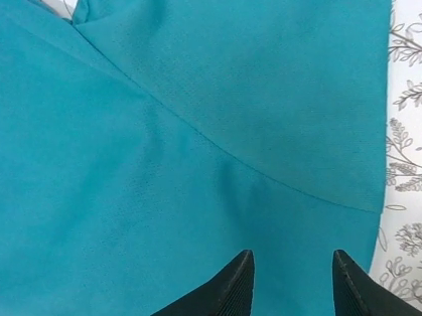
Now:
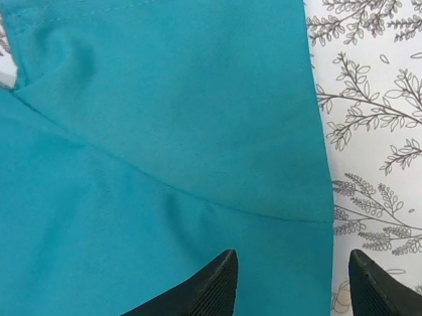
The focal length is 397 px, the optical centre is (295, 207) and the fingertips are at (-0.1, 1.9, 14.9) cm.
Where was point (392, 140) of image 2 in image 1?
[409, 75]
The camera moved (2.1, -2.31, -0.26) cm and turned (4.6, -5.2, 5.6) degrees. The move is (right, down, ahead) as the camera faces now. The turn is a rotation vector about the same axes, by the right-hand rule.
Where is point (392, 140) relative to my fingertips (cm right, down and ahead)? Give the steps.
Same point in image 1: (409, 75)
Lens distortion: small
Without the rotation = (409, 75) rotated by (-4.6, 5.2, -5.6) degrees = (434, 94)
Parallax in y = 94 - 140 = -46 px
Pixels from centre = 94 - 207 = -113 px
Depth = (focal length * move down - pixels from centre * move ahead) / parallax = (397 * (-2.31) - (-113) * (-0.26)) / (-46) = (-917.07 - 29.38) / (-46) = -946.45 / (-46) = 20.6 cm
Right of the camera = (x - centre x) * depth / focal length = (392 - 295) * 20.6 / 397 = 5.0 cm
Down from the camera = (y - centre y) * depth / focal length = (140 - 207) * 20.6 / 397 = -3.5 cm
From the fingertips = (right, down, depth) - fingertips = (5.0, -3.5, 20.6) - (-0.1, 1.9, 14.9) = (5.1, -5.4, 5.7) cm
Would the fingertips close on that exact spot? no
